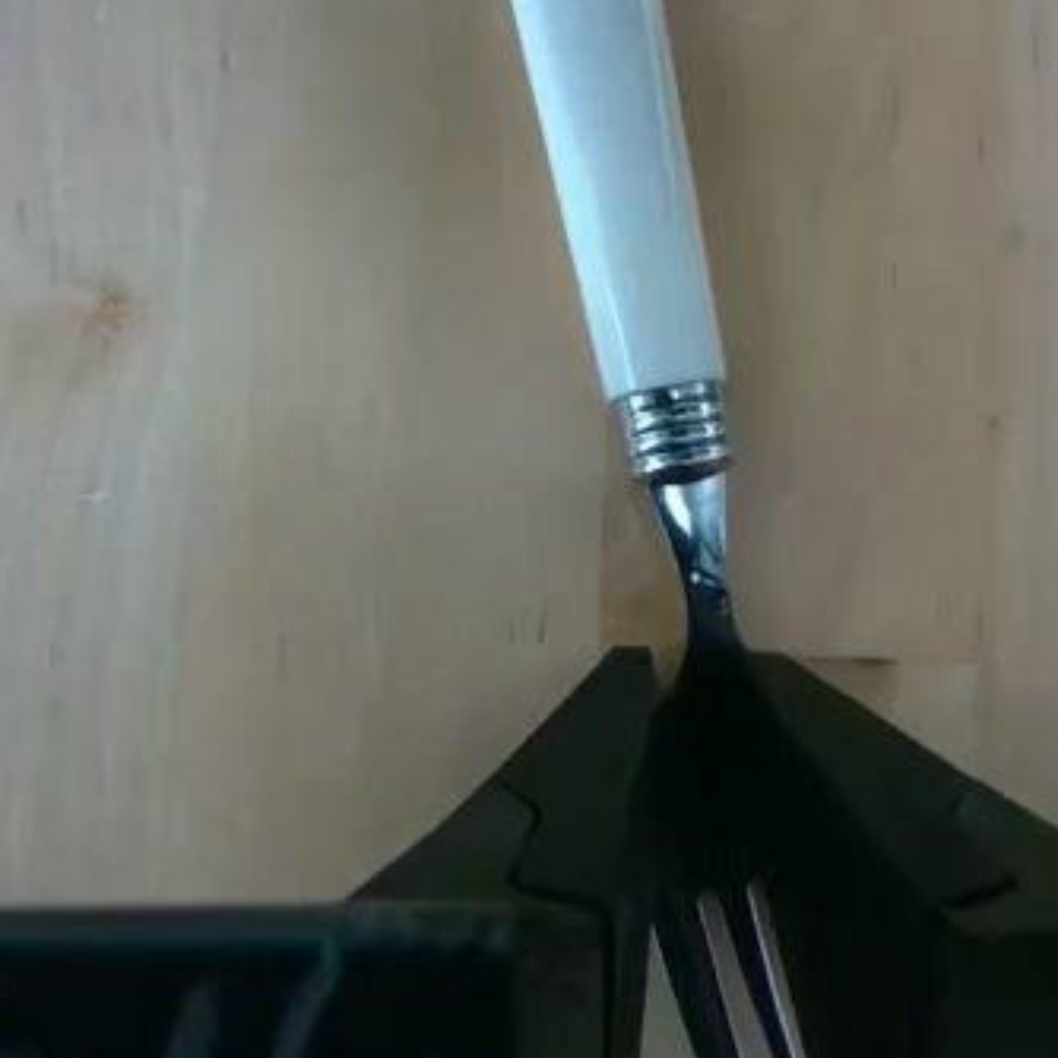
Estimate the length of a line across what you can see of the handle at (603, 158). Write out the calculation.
True size ~ 1.2 cm
Edge pixels: (551, 169), (685, 142)
Size in the image = sqrt((685 - 551)**2 + (169 - 142)**2) = 137 px
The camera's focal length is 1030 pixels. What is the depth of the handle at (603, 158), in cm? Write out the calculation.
Distance = focal length * true size / size in the image = 1030 * 1.2 / 137 = 9.0 cm
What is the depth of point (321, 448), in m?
0.088
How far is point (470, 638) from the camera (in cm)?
9.0
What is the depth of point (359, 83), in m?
0.090
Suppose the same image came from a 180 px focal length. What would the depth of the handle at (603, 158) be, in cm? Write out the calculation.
Distance = focal length * true size / size in the image = 180 * 1.2 / 137 = 1.6 cm
